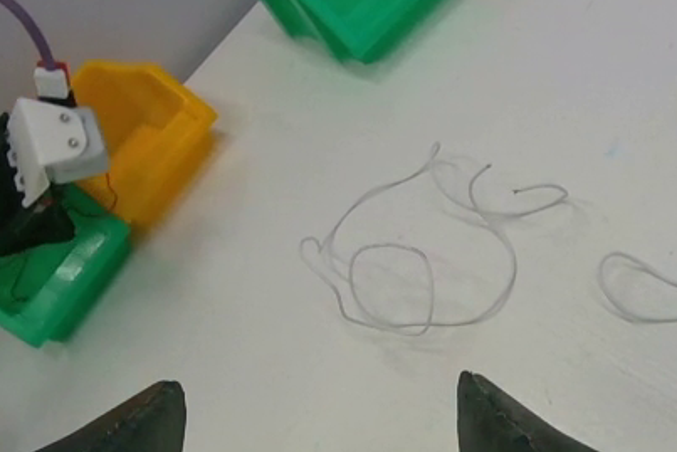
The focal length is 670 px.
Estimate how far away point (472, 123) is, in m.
0.411
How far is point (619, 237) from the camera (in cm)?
31.3
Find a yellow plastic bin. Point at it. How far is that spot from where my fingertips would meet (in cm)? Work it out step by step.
Where the fingertips would meet: at (319, 391), depth ≈ 14.9 cm
Yellow plastic bin: at (155, 123), depth ≈ 63.7 cm
Forward = object depth - fingertip depth = 63.7 - 14.9 = 48.8 cm
Right of the fingertips ≈ -17.5 cm
Down from the fingertips ≈ -19.4 cm
Straight-line distance = √(forward² + right² + down²) = √(48.8² + (-17.5)² + (-19.4)²) = 55.4 cm
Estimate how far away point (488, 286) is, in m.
0.340
